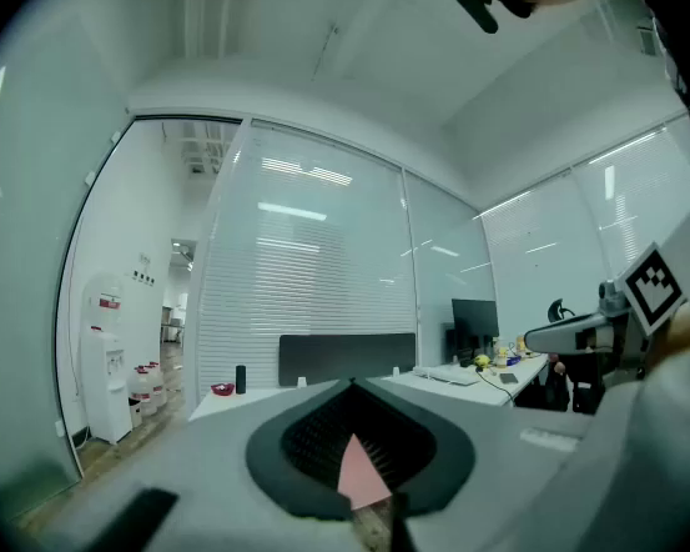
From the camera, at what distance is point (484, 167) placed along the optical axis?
1.804 meters

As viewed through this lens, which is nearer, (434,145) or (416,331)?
(416,331)

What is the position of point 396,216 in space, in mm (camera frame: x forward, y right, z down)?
(1305, 365, -428)

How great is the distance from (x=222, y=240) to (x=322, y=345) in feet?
2.317

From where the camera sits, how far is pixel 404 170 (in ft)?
4.837

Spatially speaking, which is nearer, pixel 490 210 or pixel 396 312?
pixel 396 312

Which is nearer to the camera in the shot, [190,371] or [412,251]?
[190,371]

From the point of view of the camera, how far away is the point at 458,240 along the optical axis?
5.127ft

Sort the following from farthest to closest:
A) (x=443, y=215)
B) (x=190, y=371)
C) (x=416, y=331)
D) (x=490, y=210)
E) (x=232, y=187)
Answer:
1. (x=490, y=210)
2. (x=443, y=215)
3. (x=416, y=331)
4. (x=232, y=187)
5. (x=190, y=371)

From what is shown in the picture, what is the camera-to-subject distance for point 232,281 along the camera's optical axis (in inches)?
31.55

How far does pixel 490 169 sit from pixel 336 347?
2.529 meters

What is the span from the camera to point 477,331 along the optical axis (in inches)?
45.68

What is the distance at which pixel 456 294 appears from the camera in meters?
1.380

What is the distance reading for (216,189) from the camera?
33.30 inches

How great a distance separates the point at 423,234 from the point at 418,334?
0.748 m

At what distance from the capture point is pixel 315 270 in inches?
38.42

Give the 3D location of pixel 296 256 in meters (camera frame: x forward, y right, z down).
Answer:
(0.952, -0.250, -0.101)

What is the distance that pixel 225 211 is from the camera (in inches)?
33.63

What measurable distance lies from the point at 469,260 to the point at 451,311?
602 millimetres

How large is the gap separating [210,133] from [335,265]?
2433mm

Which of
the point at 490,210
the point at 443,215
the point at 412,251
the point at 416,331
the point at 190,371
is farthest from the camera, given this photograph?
the point at 490,210

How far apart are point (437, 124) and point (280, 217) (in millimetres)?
2642

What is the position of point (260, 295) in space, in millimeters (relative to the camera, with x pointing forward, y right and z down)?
(839, -399, 88)
